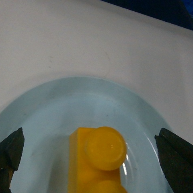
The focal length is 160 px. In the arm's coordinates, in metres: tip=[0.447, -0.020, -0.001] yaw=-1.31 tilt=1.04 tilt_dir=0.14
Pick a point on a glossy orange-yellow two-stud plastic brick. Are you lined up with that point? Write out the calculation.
Glossy orange-yellow two-stud plastic brick: at (98, 158)
Spot straight below the gripper: (89, 136)
Error right in the image ≈ 0.005 m
Error up in the image ≈ -0.014 m
Image right, in the arm's axes = (cos(yaw), sin(yaw)) = (cos(-1.31), sin(-1.31)) = (0.258, -0.966)
Image up, in the arm's axes = (-sin(yaw), cos(yaw)) = (0.966, 0.258)
Move = error right · image right + error up · image up = 0.005 · (0.258, -0.966) + (-0.014) · (0.966, 0.258) = (-0.012, -0.008) m
Target = tip + move = (0.447, -0.020) + (-0.012, -0.008) = (0.435, -0.028) m
Distance to move = √((-0.012)² + (-0.008)²) = 0.014 m
Lined up (within 0.02 m)? 0.014 < 0.02, so yes
